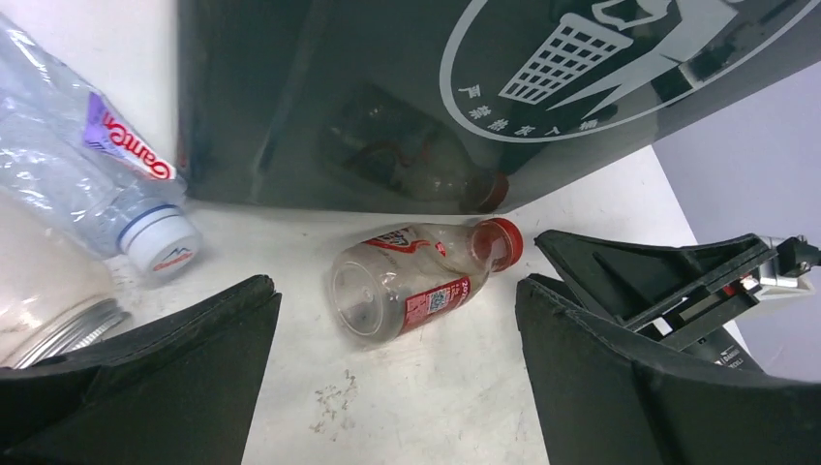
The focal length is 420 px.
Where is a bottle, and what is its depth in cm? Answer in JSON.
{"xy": [409, 275], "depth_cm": 23.2}
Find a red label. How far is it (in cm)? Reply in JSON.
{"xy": [437, 300], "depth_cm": 23.9}
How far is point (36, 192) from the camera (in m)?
0.186
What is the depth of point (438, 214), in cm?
32.7
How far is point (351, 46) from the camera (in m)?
0.132
